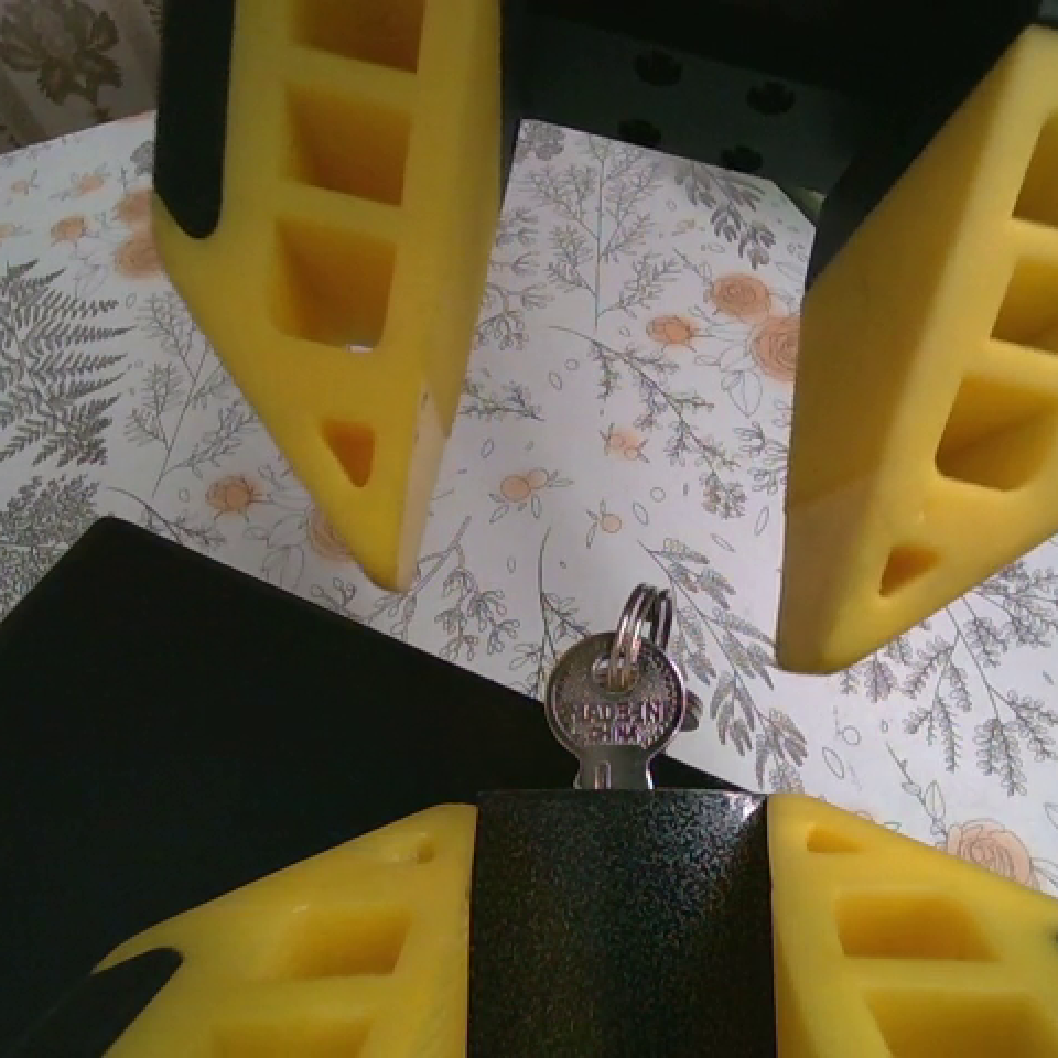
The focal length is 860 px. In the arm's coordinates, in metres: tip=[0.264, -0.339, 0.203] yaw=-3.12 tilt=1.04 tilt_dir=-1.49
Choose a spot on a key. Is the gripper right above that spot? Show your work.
Key: at (616, 732)
Going straight down, the gripper lands at: (617, 844)
Offset right in the image ≈ 0.000 m
Offset up in the image ≈ 0.011 m
Image right, in the arm's axes = (cos(yaw), sin(yaw)) = (cos(-3.12), sin(-3.12)) = (-1.000, -0.022)
Image up, in the arm's axes = (-sin(yaw), cos(yaw)) = (0.022, -1.000)
Move = offset right * image right + offset up * image up = 0.000 * (-1.000, -0.022) + 0.011 * (0.022, -1.000) = (0.000, -0.011) m
Target = tip + move = (0.264, -0.339) + (0.000, -0.011) = (0.264, -0.350) m
Length of the move = sqrt(0.000^2 + (-0.011)^2) = 0.011 m
Lined up (within 0.02 m)? 0.011 < 0.02, so yes
